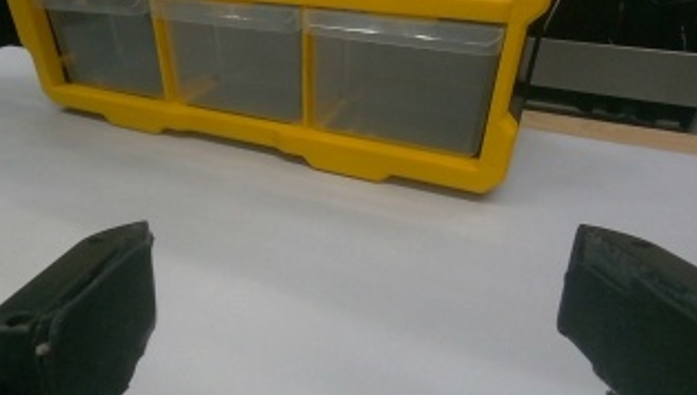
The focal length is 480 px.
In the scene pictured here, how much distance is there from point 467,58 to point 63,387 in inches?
10.49

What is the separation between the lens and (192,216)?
0.292m

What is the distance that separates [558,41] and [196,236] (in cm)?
177.1

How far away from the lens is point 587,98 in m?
1.804

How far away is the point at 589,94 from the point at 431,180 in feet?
5.609

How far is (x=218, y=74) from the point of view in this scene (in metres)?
0.353

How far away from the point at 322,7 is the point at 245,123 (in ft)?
0.339

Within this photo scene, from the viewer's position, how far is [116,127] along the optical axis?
39.7cm

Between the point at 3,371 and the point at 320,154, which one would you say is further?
the point at 320,154

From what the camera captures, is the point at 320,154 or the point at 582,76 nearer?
the point at 320,154

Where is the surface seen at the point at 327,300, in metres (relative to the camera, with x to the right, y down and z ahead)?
(-0.011, 0.051, 0.236)

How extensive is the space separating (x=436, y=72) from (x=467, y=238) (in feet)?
0.327

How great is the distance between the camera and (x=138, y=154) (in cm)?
35.8

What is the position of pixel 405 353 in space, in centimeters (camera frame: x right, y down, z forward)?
(2.5, 6.9, 21.1)

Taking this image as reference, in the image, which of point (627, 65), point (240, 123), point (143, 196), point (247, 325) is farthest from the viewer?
point (627, 65)

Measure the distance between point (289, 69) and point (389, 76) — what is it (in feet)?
0.231

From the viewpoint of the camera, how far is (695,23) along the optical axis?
1599 mm

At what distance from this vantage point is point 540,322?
0.759 ft

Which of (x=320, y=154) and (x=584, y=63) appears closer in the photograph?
(x=320, y=154)

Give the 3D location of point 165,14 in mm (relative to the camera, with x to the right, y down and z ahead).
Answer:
(-129, -128, 334)

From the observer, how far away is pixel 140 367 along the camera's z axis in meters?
0.196

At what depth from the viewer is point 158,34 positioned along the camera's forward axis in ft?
1.143

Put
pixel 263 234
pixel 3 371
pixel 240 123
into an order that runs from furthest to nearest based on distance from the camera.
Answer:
pixel 240 123 → pixel 263 234 → pixel 3 371
